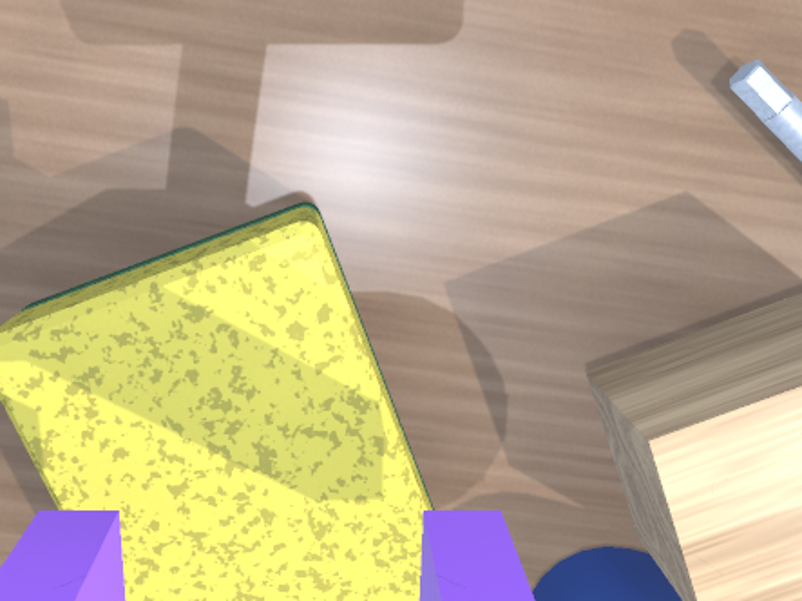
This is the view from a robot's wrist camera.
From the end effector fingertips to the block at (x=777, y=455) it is ten centimetres.
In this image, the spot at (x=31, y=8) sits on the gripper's left.
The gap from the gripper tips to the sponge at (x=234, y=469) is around two centimetres.
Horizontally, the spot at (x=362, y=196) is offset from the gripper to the right.
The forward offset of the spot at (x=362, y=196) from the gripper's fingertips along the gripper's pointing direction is five centimetres.
